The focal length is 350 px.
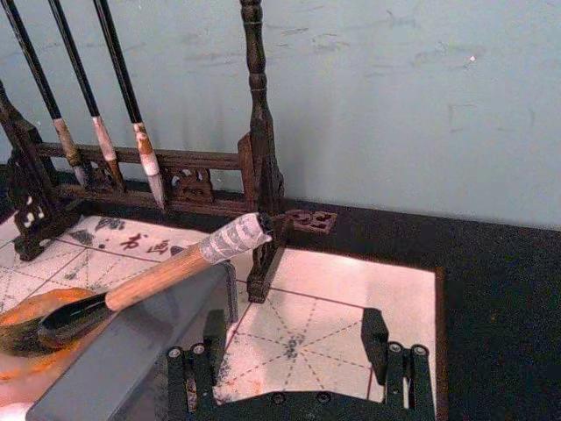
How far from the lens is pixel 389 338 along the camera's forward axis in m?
0.25

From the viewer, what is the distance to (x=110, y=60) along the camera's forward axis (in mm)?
399

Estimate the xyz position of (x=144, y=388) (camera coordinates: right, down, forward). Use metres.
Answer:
(-0.068, 0.090, 0.173)

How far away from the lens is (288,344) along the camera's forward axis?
0.25 m

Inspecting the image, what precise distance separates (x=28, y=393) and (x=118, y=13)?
35.7 cm

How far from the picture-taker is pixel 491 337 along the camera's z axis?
242 mm

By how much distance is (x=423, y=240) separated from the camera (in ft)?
1.08

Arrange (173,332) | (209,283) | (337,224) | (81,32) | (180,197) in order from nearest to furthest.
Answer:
(173,332) < (209,283) < (180,197) < (337,224) < (81,32)

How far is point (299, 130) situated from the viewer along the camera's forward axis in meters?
0.37

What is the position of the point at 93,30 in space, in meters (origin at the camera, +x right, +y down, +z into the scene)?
(-0.208, -0.203, 0.384)

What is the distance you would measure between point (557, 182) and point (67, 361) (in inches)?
16.75

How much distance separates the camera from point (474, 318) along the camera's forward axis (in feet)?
0.84

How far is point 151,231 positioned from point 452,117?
32.4 centimetres

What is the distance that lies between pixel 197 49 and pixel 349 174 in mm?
207

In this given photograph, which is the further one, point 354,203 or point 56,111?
point 354,203

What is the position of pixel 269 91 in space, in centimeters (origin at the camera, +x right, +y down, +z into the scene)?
(-0.9, -12.3, 35.5)

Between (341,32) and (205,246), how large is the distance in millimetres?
238

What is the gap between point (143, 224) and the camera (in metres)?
0.39

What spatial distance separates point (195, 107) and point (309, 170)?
15.2cm

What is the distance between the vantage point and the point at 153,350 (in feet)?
0.60

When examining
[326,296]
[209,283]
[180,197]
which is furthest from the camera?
[180,197]

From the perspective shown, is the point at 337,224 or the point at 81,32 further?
the point at 81,32

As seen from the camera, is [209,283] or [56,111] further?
[56,111]
